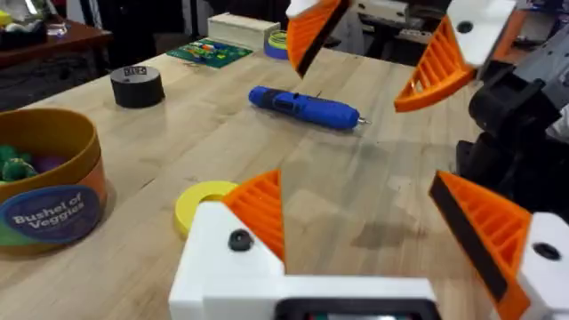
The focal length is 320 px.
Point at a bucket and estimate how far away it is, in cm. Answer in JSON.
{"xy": [53, 192], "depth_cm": 28.2}
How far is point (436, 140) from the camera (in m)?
0.57
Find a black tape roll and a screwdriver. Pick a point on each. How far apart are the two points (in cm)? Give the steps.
Black tape roll: pixel (138, 86), depth ≈ 56.1 cm
Screwdriver: pixel (305, 106), depth ≈ 56.5 cm
Difference in the image plane ≈ 29.2 cm
Depth difference = 56.5 - 56.1 = 0.4 cm
Straight-line distance = sqrt(difference in the image plane^2 + depth difference^2) = sqrt(29.2^2 + 0.4^2) = 29.2 cm
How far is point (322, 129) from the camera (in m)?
0.57
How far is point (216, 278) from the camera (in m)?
0.11
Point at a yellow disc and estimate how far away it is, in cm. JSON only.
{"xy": [204, 196], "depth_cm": 38.6}
